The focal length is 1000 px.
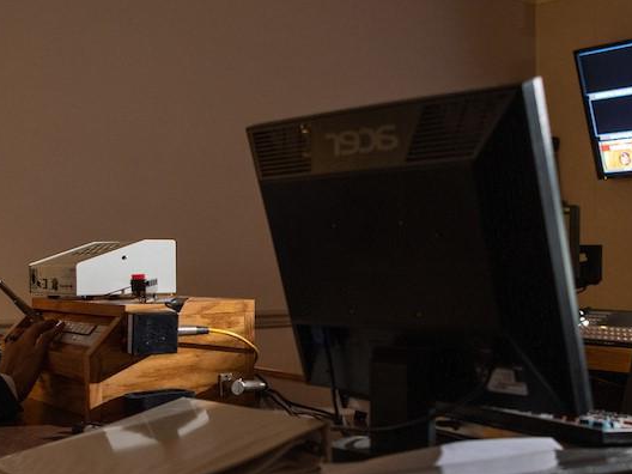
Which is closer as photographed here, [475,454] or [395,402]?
[475,454]

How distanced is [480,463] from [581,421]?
0.29 m

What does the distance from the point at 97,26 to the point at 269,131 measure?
111 inches

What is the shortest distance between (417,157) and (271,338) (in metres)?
3.38

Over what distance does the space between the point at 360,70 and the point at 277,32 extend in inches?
19.4

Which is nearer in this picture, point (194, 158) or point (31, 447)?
point (31, 447)

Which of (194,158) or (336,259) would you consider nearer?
(336,259)

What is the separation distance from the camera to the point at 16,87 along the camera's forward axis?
11.8 feet

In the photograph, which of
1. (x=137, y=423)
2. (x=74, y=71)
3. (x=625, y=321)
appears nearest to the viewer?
(x=137, y=423)

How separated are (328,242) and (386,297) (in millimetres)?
94

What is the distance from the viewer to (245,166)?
423 centimetres

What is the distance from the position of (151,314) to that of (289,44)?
2.73 metres

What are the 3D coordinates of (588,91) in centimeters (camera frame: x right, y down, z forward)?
(113, -60, 413)

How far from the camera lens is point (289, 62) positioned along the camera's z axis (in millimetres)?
4308

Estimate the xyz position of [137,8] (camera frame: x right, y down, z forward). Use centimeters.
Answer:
(-69, -88, 386)

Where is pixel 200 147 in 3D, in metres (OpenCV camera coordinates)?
(-0.47, -0.36, 4.05)

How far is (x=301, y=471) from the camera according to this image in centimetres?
106

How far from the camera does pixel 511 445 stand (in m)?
0.88

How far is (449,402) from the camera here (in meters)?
1.06

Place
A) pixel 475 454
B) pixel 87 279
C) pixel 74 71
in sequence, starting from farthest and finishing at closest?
pixel 74 71, pixel 87 279, pixel 475 454

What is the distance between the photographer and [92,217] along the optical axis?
3.76 m

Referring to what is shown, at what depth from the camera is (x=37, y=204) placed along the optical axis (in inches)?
143

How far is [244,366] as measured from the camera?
1.99 meters
